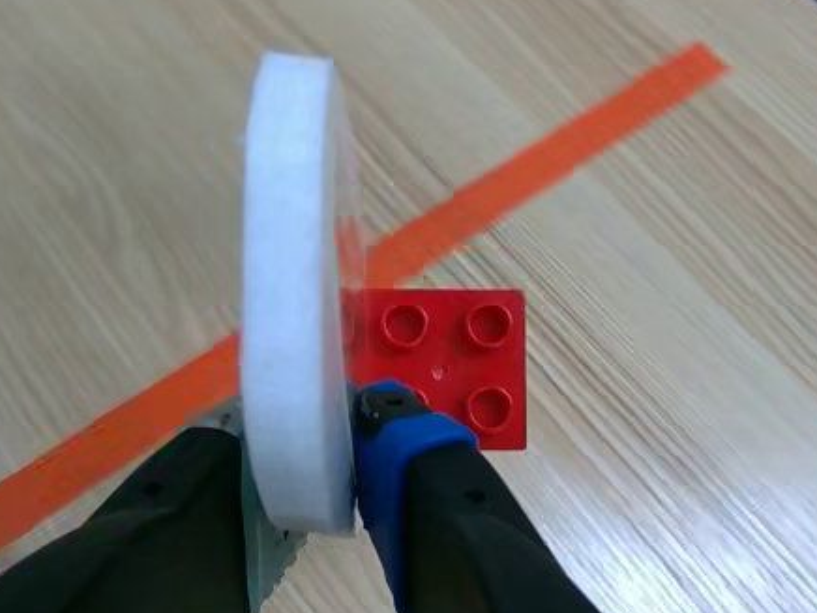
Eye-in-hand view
Can u tell how long the leaf tile at [297, 368] is
0.063 m
Okay, the red brick at [452, 368] versus the leaf tile at [297, 368]: which one's closer to the camera?
The leaf tile
What's the actual width across the leaf tile at [297, 368]?
0.013 m
